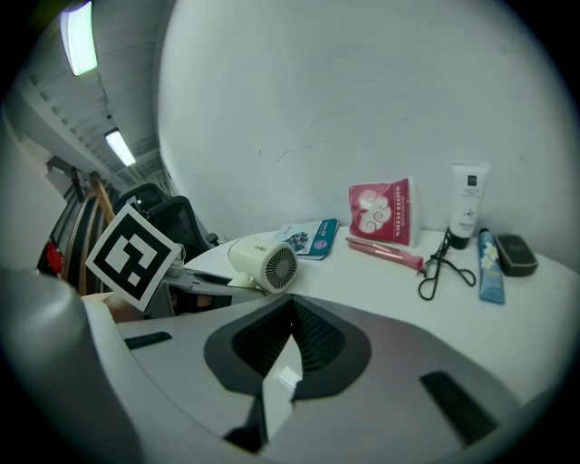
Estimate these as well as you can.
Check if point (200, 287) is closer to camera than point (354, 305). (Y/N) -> Y.
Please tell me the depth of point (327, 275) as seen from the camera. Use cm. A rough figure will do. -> 19 centimetres.
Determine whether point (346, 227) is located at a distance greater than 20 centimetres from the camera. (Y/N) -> Y.
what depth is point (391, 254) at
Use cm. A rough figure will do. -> 17 centimetres.
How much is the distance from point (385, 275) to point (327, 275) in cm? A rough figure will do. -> 8 centimetres.
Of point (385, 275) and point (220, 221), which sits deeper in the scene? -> Point (220, 221).
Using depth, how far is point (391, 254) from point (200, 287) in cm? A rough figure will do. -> 24 centimetres.
